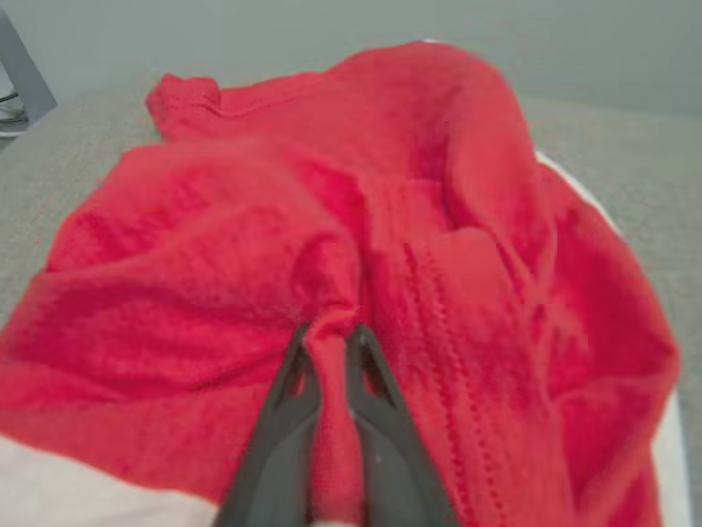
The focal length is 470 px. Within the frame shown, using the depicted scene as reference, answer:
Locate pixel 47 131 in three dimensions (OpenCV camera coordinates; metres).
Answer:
(-0.142, -0.062, 0.218)

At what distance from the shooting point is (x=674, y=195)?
0.605 feet

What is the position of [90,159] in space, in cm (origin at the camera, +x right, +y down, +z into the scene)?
(-11.1, -4.4, 19.8)

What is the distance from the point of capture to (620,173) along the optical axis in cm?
19.2

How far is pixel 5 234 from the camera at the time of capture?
169 mm

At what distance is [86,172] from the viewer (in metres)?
0.193

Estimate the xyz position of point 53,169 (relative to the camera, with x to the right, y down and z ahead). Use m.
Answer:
(-0.124, -0.039, 0.194)

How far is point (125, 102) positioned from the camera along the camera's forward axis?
9.14 inches

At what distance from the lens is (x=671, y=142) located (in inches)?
8.20

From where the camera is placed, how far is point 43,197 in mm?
182

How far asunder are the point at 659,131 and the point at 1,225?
277mm

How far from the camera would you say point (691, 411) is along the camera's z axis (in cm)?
12.5

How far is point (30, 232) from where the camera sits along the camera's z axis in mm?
170
